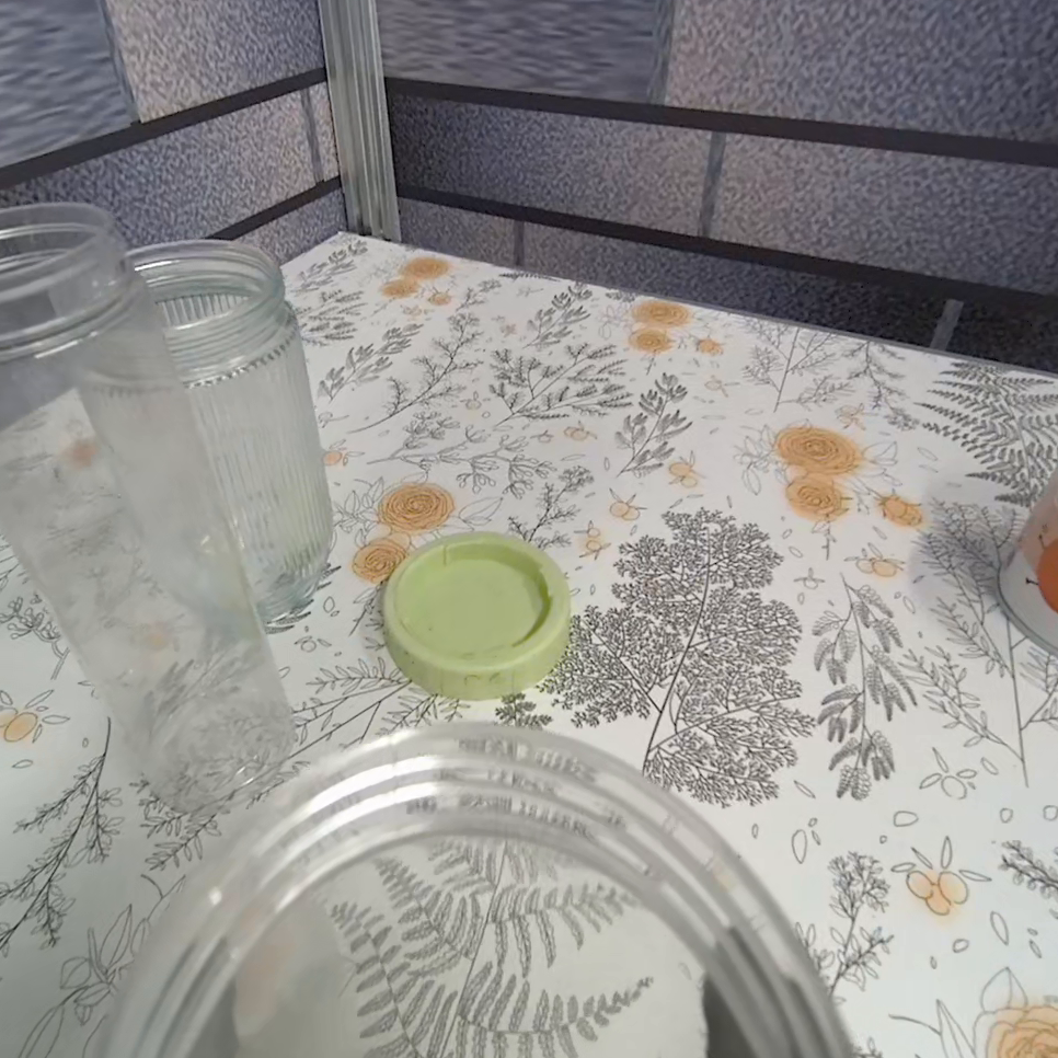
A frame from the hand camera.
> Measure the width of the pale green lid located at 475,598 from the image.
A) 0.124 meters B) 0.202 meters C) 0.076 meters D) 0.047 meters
C) 0.076 meters
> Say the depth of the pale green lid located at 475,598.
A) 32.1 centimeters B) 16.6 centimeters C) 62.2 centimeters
A) 32.1 centimeters
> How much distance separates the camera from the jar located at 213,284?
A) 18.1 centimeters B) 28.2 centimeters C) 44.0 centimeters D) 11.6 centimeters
B) 28.2 centimeters
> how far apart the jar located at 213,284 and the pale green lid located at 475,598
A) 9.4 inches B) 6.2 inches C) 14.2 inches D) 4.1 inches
B) 6.2 inches
